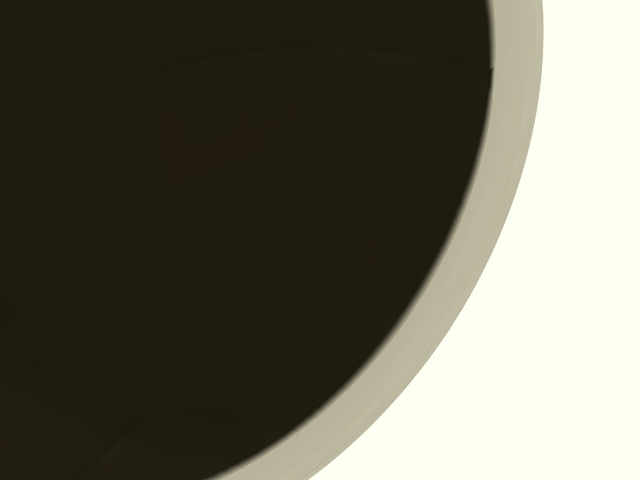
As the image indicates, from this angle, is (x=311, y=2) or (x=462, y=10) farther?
(x=462, y=10)

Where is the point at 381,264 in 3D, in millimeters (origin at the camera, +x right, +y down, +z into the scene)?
(69, 28, 270)

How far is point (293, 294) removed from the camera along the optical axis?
0.179 meters

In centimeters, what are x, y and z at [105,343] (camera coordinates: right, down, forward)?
(-11.3, 5.4, 8.5)

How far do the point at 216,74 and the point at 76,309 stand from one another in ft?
0.401

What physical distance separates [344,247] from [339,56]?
0.141 metres

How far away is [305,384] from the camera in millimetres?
291

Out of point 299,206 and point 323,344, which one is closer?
point 299,206

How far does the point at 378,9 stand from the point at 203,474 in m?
0.598

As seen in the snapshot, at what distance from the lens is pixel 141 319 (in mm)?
99

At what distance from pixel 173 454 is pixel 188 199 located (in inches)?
11.25

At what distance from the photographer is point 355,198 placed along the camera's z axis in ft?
0.589

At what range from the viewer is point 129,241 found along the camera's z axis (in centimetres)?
8.2

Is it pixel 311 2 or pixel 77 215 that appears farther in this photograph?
pixel 311 2

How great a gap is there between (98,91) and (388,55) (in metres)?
0.170

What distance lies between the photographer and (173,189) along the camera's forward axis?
8.8 cm

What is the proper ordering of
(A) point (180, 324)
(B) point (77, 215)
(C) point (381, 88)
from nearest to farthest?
1. (B) point (77, 215)
2. (A) point (180, 324)
3. (C) point (381, 88)

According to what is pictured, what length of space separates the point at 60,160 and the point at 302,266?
0.155 m

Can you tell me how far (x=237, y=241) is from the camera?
0.124 metres

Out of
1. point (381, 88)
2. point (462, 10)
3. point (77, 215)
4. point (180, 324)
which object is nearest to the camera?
point (77, 215)

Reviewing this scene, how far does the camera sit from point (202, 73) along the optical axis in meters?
0.073

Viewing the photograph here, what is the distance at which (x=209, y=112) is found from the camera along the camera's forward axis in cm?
8.4

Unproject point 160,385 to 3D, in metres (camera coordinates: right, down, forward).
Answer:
(-0.109, 0.100, 0.122)
